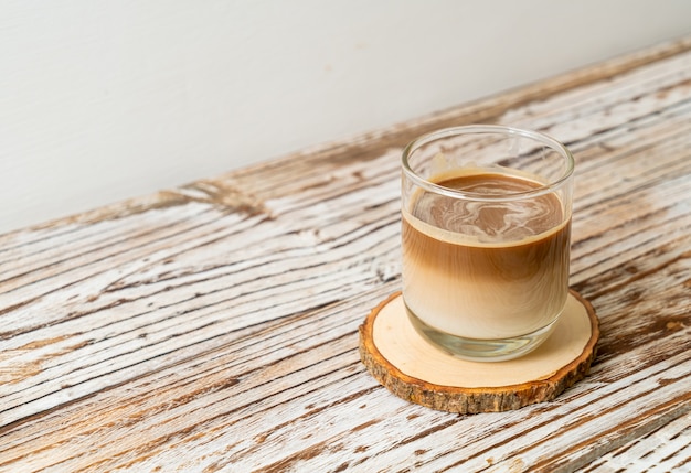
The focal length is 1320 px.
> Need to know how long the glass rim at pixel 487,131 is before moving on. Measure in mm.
About 79 millimetres.
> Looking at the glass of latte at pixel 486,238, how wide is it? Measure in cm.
7.3 centimetres wide.
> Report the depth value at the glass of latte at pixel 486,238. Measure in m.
The glass of latte at pixel 486,238 sits about 0.567 metres away.
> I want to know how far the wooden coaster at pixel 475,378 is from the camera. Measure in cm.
It's roughly 58.6 centimetres from the lens.
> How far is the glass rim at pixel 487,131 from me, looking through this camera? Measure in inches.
About 24.4 inches from the camera.
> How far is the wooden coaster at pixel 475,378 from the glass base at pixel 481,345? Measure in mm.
About 15 millimetres apart.
